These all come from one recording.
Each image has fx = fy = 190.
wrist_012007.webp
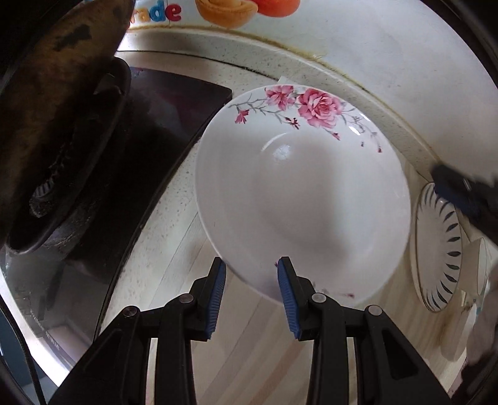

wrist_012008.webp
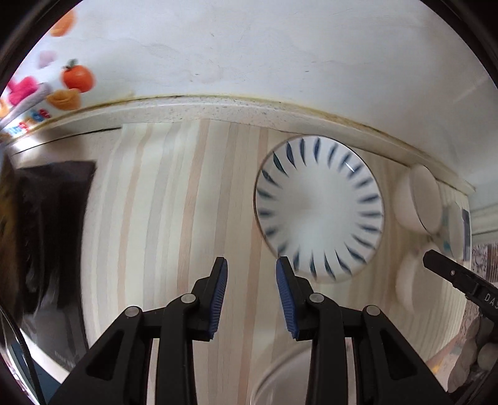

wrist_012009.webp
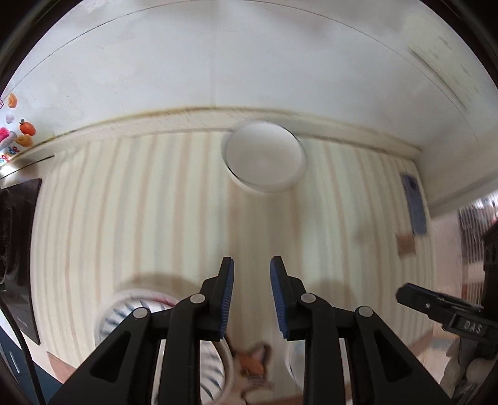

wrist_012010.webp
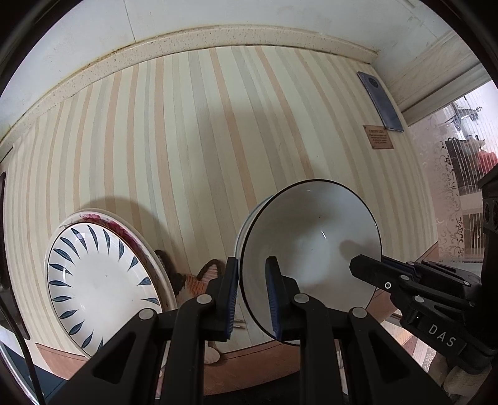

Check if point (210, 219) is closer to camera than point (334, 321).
no
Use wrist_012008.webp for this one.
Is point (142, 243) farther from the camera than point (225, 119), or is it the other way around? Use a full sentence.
Checking point (142, 243) against point (225, 119), the farther from the camera turns out to be point (225, 119).
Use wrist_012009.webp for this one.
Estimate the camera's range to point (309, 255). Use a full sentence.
From where the picture was taken, point (309, 255) is about 285 mm away.
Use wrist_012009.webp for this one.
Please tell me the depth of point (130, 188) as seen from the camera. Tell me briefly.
The scene depth at point (130, 188) is 274 mm.
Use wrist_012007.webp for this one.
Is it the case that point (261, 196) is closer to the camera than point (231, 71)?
yes
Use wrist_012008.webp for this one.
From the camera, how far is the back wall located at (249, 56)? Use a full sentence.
Measured from the camera, the back wall located at (249, 56) is 163 mm away.
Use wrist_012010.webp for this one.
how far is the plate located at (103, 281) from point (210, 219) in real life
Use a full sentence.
The Euclidean distance from point (210, 219) to the plate located at (103, 281) measures 168 mm.
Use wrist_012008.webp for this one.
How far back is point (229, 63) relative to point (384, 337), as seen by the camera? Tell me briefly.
Relative to point (384, 337), point (229, 63) is further back by 126 mm.
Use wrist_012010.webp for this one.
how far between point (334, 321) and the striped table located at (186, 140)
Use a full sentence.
The direct distance between point (334, 321) and the striped table located at (186, 140) works out to 243 mm.
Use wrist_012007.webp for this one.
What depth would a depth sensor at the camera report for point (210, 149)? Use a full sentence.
Seen from the camera, point (210, 149) lies at a depth of 151 mm.
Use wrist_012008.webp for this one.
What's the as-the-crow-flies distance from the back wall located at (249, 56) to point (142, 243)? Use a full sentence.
The vector from the back wall located at (249, 56) to point (142, 243) has a length of 256 mm.
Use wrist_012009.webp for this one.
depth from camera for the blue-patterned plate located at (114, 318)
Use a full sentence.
In camera coordinates, the blue-patterned plate located at (114, 318) has a depth of 181 mm.
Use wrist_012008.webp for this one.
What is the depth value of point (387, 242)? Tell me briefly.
In camera coordinates, point (387, 242) has a depth of 249 mm.
